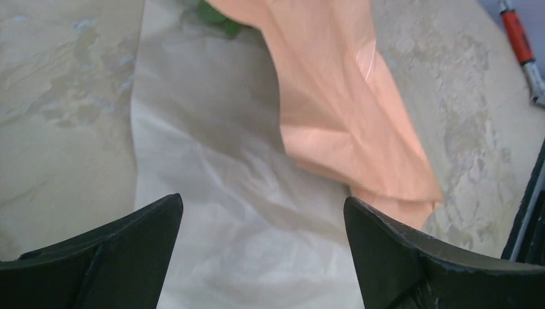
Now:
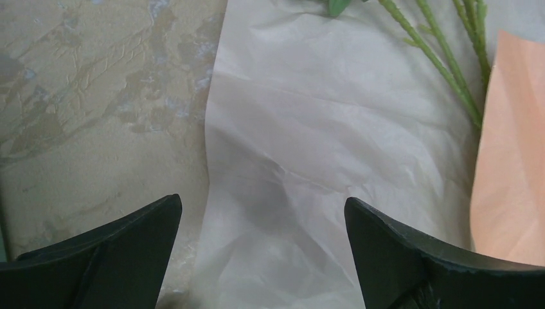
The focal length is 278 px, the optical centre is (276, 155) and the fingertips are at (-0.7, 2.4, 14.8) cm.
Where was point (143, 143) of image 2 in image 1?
[69, 136]
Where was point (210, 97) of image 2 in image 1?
[134, 96]
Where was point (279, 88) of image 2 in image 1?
[192, 90]
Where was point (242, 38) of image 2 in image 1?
[158, 52]
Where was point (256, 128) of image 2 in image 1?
[177, 120]
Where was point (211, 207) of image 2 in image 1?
[141, 189]
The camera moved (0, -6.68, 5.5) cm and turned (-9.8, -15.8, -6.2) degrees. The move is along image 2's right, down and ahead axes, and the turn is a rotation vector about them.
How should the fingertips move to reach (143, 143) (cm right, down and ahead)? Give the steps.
In image 1: (69, 136)
Lens distortion: small
With the camera's turn undone = (69, 136) rotated by (9.8, 15.8, 6.2) degrees = (171, 77)
Disparity in y = 77 − 143 = -66 px
Pixels from centre = 77 − 155 = -78 px
Depth = (focal length × move down − pixels from centre × move ahead) / disparity = (278 × (-6.68) − (-78) × 5.5) / (-66) = (-1857.04 − (-429)) / (-66) = -1428.04 / (-66) = 21.6 cm
Right of the camera = (x − centre x) × depth / focal length = (143 − 276) × 21.6 / 278 = -10.3 cm
Down from the camera = (y − centre y) × depth / focal length = (143 − 155) × 21.6 / 278 = -0.9 cm
Offset = (right, down, depth) − fingertips = (-10.3, -0.9, 21.6) − (-0.7, 2.4, 14.8) = (-9.6, -3.3, 6.8) cm
Between the fingers? no
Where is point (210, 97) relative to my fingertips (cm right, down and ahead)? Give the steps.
In image 1: (134, 96)
Lens distortion: small
With the camera's turn undone = (134, 96) rotated by (9.8, 15.8, 6.2) degrees = (225, 41)
Disparity in y = 41 − 97 = -56 px
Pixels from centre = 41 − 155 = -114 px
Depth = (focal length × move down − pixels from centre × move ahead) / disparity = (278 × (-6.68) − (-114) × 5.5) / (-56) = (-1857.04 − (-627)) / (-56) = -1230.04 / (-56) = 22.0 cm
Right of the camera = (x − centre x) × depth / focal length = (210 − 276) × 22.0 / 278 = -5.2 cm
Down from the camera = (y − centre y) × depth / focal length = (97 − 155) × 22.0 / 278 = -4.6 cm
Offset = (right, down, depth) − fingertips = (-5.2, -4.6, 22.0) − (-0.7, 2.4, 14.8) = (-4.5, -7.0, 7.2) cm
Between the fingers? no
